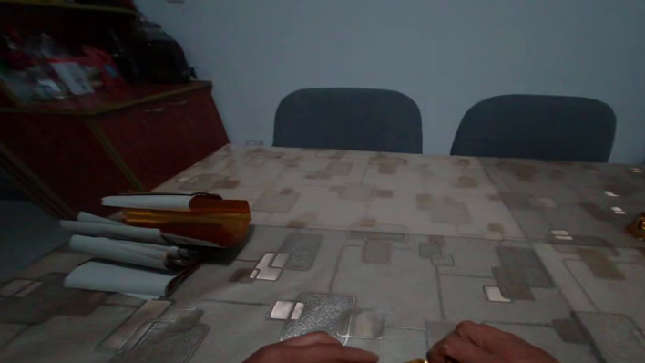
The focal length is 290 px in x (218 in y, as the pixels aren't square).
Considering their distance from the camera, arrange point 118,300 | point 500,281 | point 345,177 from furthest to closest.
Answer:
point 345,177 → point 118,300 → point 500,281

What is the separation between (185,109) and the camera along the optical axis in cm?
158.2

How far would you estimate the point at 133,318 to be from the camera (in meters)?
0.303

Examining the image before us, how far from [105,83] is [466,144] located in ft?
5.477

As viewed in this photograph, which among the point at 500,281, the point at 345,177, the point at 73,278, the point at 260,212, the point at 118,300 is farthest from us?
the point at 345,177

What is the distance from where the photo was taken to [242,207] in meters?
0.421

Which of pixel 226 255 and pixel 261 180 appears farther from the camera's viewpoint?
pixel 261 180

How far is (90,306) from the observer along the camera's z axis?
32.4 centimetres

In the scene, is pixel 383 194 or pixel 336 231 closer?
pixel 336 231

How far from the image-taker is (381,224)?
0.436 metres

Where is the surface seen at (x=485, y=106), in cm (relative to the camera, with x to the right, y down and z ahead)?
(39.6, -24.2, 69.5)

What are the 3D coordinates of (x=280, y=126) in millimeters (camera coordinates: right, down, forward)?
(-105, -186, 844)

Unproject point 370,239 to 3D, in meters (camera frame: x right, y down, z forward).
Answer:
(0.068, 0.111, 0.402)

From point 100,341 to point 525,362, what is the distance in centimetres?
37.6

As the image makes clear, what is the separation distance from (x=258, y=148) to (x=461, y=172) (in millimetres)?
507

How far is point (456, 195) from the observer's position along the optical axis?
20.09 inches

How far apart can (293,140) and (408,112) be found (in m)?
0.308

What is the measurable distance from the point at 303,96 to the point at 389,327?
71.6 centimetres

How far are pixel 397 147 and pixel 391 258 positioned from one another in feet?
1.556

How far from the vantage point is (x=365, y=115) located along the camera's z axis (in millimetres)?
748

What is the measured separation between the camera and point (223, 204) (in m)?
0.426

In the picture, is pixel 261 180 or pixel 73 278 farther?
pixel 261 180

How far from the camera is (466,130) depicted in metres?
0.734
